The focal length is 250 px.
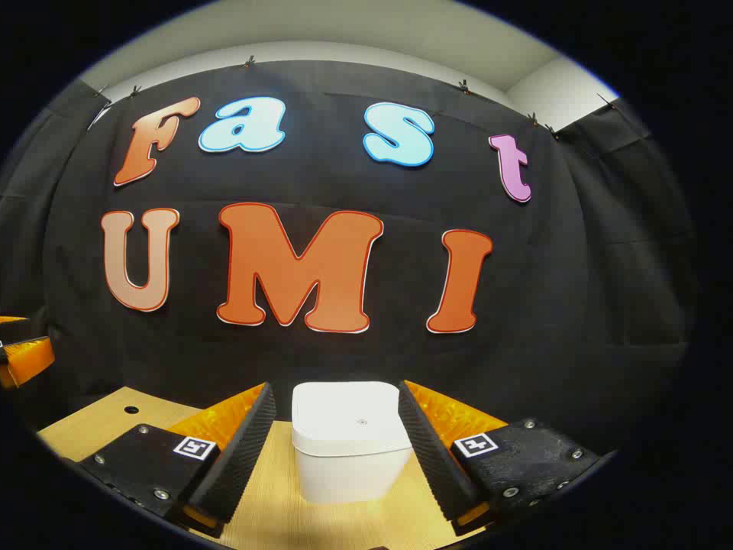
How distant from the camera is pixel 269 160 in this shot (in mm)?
445

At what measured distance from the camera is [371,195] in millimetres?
503

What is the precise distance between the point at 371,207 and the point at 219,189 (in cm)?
33.4

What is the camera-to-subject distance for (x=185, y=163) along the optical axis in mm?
393

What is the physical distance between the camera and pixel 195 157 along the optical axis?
1.305ft

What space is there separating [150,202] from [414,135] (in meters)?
0.68

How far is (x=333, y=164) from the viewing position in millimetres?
479

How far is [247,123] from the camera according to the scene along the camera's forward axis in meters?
0.42

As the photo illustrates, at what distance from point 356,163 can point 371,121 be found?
15.9 cm

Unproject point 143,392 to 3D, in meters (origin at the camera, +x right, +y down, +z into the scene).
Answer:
(-0.656, 0.407, 0.411)

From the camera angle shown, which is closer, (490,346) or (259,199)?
(259,199)

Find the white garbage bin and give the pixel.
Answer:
(352, 443)

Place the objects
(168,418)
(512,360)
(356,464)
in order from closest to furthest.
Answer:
1. (356,464)
2. (168,418)
3. (512,360)

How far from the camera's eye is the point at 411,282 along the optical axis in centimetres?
53.7

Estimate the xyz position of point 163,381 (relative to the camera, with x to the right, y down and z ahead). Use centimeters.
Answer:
(-55.1, 33.9, 43.4)

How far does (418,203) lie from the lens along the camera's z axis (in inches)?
20.84

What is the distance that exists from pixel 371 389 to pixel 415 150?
615mm

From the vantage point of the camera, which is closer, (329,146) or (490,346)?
(329,146)
